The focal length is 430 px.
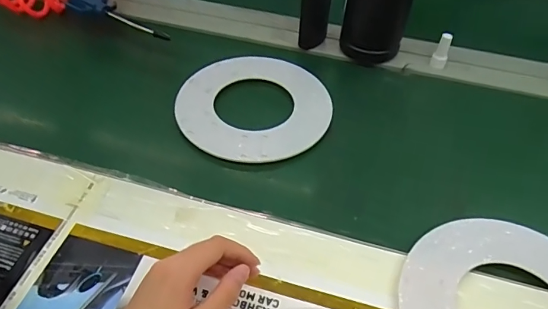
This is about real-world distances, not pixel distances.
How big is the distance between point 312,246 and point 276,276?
0.051m

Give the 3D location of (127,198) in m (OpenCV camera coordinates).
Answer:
(-0.151, 0.045, 0.449)

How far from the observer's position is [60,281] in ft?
1.259

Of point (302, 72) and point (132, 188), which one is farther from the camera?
point (302, 72)

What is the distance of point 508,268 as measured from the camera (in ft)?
1.314

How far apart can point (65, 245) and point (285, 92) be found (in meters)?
0.315

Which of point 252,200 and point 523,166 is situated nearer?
point 252,200

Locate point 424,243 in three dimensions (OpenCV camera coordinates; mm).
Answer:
(143, 84, 412)

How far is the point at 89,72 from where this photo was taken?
29.54 inches

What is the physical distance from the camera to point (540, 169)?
1.882 ft

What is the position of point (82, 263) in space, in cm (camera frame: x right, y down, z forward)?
(-17.6, 10.0, 39.8)

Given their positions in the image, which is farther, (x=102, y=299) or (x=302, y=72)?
(x=302, y=72)

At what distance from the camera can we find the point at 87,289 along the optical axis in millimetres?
383

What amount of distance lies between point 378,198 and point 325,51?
0.849 ft

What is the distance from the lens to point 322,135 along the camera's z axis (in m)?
0.525

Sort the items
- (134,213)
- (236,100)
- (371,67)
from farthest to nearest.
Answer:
1. (371,67)
2. (236,100)
3. (134,213)

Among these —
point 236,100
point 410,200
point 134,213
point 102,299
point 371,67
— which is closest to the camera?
point 102,299

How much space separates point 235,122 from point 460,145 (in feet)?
0.972

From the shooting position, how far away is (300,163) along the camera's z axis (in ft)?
1.637

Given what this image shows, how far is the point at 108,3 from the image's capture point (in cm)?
62.5

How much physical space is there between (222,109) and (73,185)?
193 mm

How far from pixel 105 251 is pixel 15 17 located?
1.711 feet

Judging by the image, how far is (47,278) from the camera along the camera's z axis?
38.7cm
